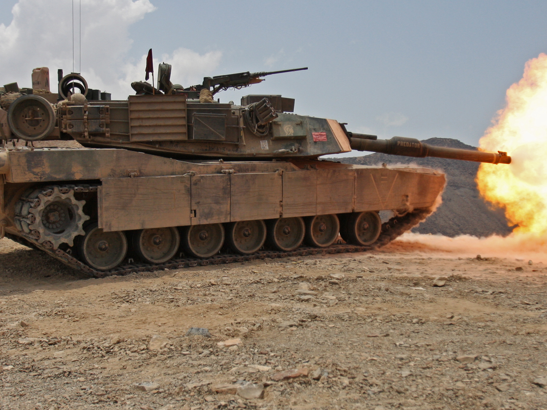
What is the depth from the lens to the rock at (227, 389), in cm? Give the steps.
Edges: (210, 387), (239, 387)
Actual size across the line of sight ≈ 23.4 cm
Size in the image = 239 - 210 = 29 px
Focal length ≈ 630 px
Distance = focal length · actual size / size in the image = 630 · 23.4 / 29 = 508.3 cm
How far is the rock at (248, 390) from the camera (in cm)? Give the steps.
Edges: (237, 391), (263, 392)
Actual size across the line of sight ≈ 21.3 cm
Size in the image = √((263 - 237)² + (392 - 391)²) = 26 px
Distance = focal length · actual size / size in the image = 630 · 21.3 / 26 = 516.1 cm
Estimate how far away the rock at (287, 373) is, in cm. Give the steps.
Edges: (271, 377), (309, 370)
Actual size across the line of sight ≈ 33.4 cm
Size in the image = √((309 - 271)² + (377 - 370)²) = 39 px
Distance = focal length · actual size / size in the image = 630 · 33.4 / 39 = 539.5 cm
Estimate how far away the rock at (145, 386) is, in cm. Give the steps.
Edges: (133, 386), (159, 386)
Actual size across the line of sight ≈ 21.7 cm
Size in the image = 159 - 133 = 26 px
Distance = focal length · actual size / size in the image = 630 · 21.7 / 26 = 525.8 cm
